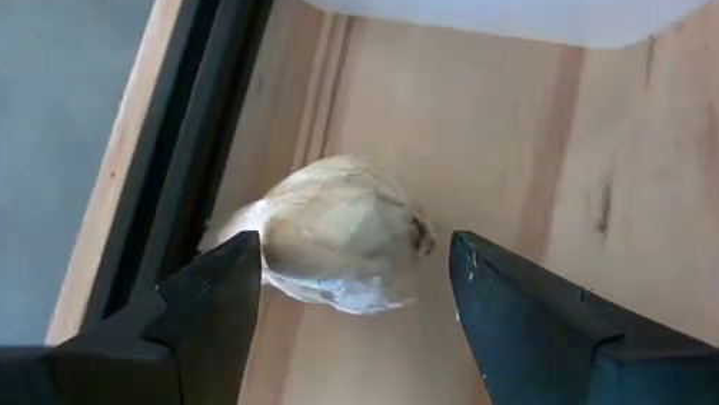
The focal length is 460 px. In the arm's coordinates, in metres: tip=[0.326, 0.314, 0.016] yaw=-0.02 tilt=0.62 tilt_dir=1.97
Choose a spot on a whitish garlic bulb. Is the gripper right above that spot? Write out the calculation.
Whitish garlic bulb: pixel (338, 233)
Going straight down, the gripper lands at: (361, 255)
Error right in the picture: about -0.004 m
Error up in the picture: about 0.004 m
Picture right, in the arm's axes = (cos(yaw), sin(yaw)) = (cos(-0.02), sin(-0.02)) = (1.000, -0.020)
Picture up, in the arm's axes = (-sin(yaw), cos(yaw)) = (0.020, 1.000)
Move = error right * picture right + error up * picture up = -0.004 * (1.000, -0.020) + 0.004 * (0.020, 1.000) = (-0.004, 0.004) m
Goal = tip + move = (0.326, 0.314) + (-0.004, 0.004) = (0.322, 0.318) m
Distance to move = sqrt((-0.004)^2 + 0.004^2) = 0.006 m
Lined up (within 0.02 m)? 0.006 < 0.02, so yes
